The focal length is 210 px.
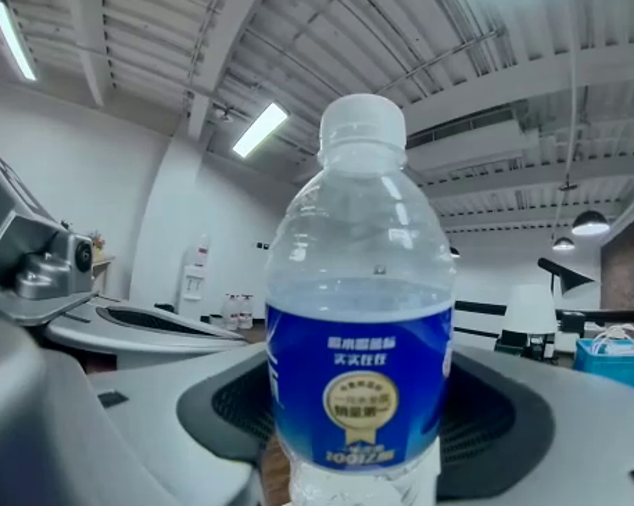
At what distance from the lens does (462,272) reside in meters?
4.19

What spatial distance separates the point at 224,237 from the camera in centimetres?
302.4

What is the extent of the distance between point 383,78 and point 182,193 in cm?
280.3

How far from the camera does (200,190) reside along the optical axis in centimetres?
280.7

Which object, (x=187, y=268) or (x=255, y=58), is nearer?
(x=255, y=58)

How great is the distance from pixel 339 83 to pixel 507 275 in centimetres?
473.9

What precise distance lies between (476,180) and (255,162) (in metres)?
3.44

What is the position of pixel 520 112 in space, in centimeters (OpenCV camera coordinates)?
(187.1, -133.9, 114.7)

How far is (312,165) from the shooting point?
9.943 ft

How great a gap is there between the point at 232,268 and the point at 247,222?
0.71m

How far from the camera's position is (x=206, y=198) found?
9.385 feet

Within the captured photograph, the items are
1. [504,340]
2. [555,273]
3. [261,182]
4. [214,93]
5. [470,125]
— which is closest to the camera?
[555,273]

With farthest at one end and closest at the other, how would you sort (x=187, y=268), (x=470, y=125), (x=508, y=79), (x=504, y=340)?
(x=187, y=268)
(x=470, y=125)
(x=508, y=79)
(x=504, y=340)

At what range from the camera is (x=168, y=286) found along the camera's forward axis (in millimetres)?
2648

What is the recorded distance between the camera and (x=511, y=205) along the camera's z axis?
2.92 metres

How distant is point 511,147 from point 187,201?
3.94 m

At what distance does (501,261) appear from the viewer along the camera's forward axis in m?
3.48

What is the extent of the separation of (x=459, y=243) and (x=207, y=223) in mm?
5182

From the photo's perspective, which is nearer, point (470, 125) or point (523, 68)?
point (523, 68)

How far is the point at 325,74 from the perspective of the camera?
1590mm

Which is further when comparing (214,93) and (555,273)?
(214,93)

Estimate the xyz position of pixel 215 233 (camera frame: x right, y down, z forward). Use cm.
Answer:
(-145.6, -26.1, 296.0)

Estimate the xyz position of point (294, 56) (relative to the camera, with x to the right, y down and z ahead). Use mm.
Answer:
(-282, -1730, 1452)
